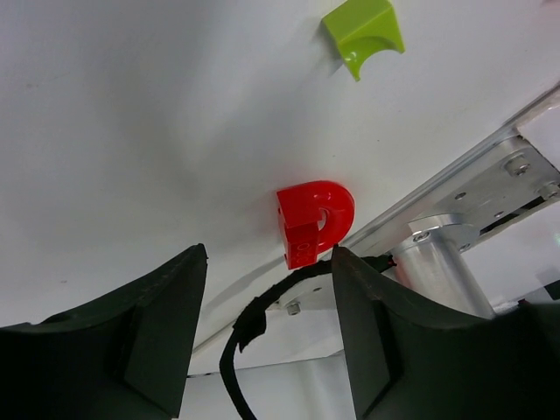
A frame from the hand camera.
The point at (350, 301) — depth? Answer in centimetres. 10.8 cm.
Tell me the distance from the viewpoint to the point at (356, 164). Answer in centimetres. 15.5 cm.
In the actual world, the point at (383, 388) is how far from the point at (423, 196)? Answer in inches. 5.5 in.
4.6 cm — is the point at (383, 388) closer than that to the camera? No.
